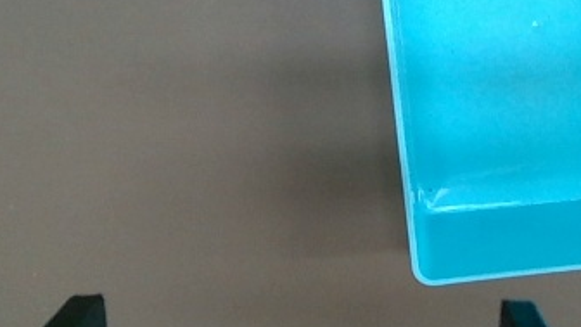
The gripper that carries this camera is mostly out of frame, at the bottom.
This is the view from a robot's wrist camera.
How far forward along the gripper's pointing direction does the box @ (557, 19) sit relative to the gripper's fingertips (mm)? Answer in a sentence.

In the gripper's forward direction, the gap from the tips to the box @ (557, 19) measures 372 mm.

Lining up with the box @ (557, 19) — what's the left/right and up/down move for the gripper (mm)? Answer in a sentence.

Relative to where the gripper currently aims, the box @ (557, 19) lies 176 mm to the right and 59 mm up.

